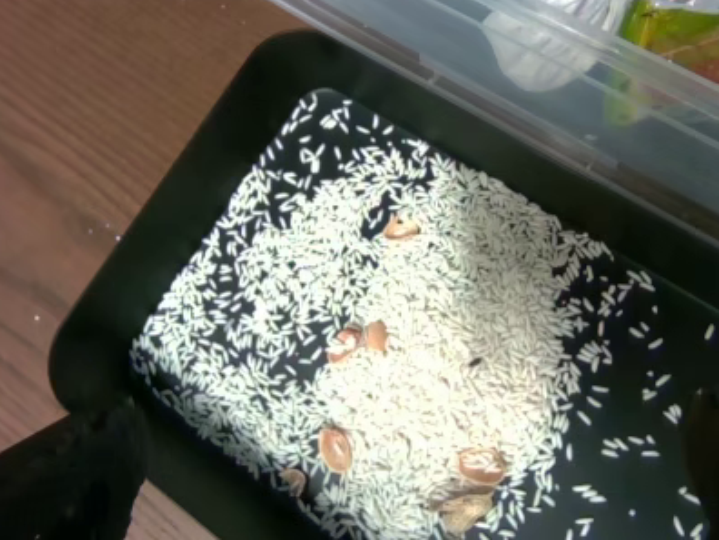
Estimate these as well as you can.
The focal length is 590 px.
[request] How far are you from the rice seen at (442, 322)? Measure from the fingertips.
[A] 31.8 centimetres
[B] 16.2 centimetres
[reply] B
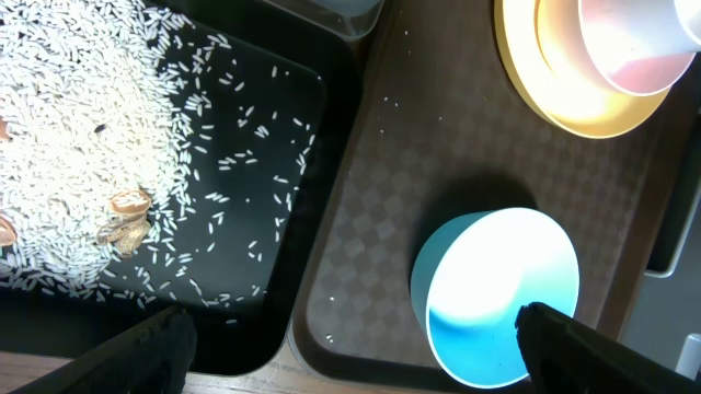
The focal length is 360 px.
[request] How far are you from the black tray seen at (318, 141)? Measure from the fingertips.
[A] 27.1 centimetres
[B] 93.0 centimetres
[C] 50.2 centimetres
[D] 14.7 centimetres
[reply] D
